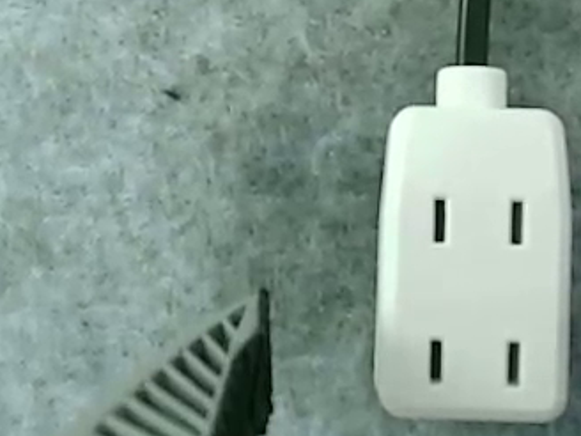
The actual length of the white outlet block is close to 2 inches.
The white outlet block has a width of 1 inch.
